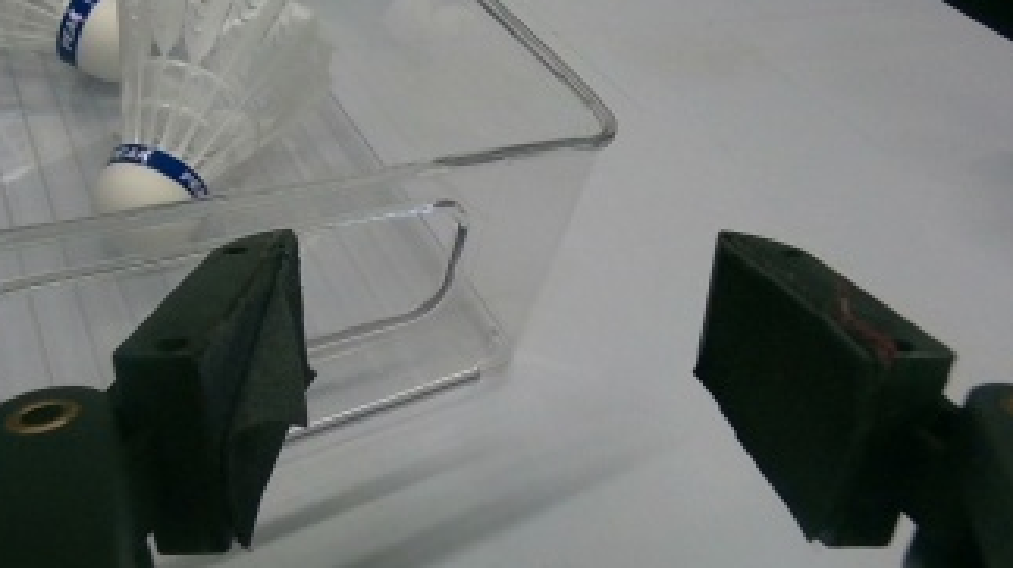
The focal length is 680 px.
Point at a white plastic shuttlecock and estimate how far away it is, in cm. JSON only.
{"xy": [227, 51], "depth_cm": 18.6}
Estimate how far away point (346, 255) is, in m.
0.203
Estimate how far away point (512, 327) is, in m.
0.175
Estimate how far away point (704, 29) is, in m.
0.389
